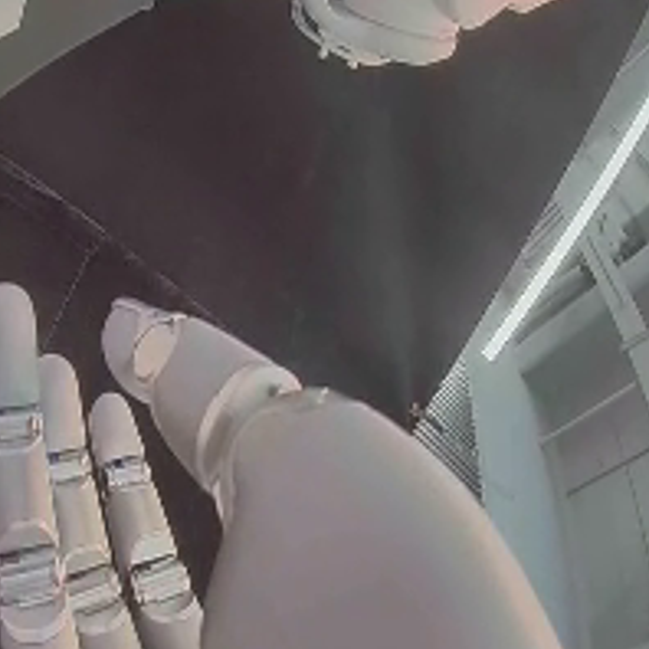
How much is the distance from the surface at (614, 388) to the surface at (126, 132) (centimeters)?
273.6 centimetres
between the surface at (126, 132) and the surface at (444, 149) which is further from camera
The surface at (444, 149)
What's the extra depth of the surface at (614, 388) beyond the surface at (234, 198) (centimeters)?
140.2 centimetres
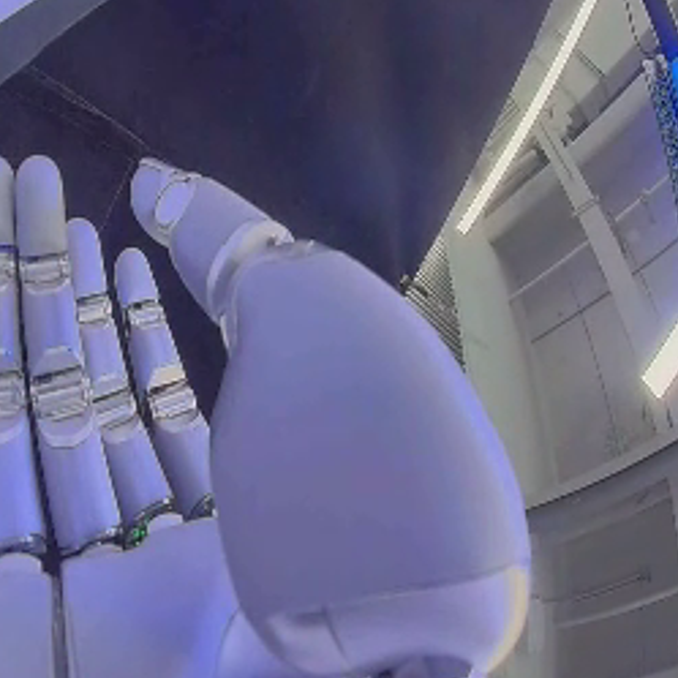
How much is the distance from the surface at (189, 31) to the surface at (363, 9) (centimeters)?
48.5 centimetres
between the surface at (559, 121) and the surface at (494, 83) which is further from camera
The surface at (559, 121)
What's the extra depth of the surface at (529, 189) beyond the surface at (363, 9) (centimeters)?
167.3 centimetres
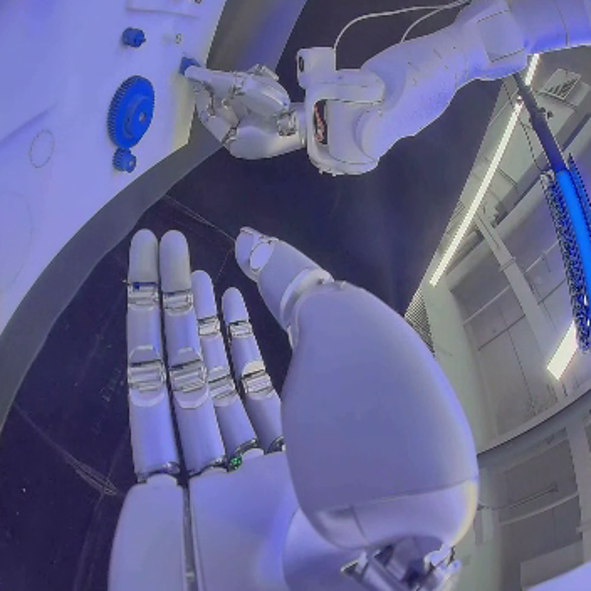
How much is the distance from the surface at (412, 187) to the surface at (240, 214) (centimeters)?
85.1 centimetres
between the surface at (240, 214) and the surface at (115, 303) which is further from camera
The surface at (240, 214)
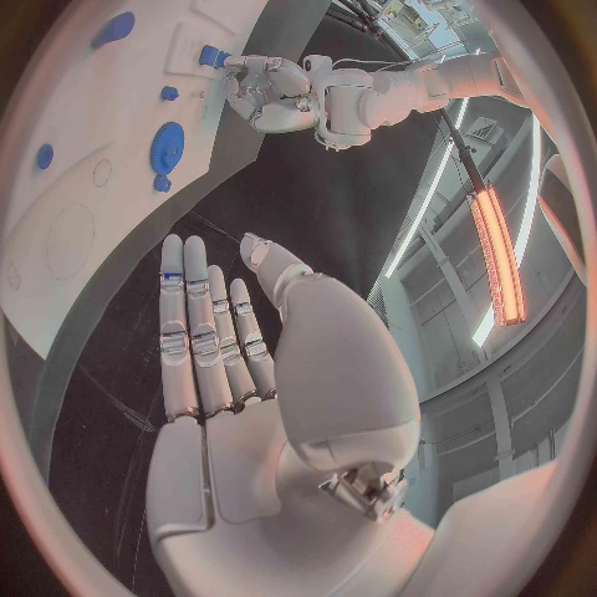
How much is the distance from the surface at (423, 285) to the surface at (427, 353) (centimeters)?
85.2 centimetres
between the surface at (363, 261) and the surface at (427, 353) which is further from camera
The surface at (427, 353)
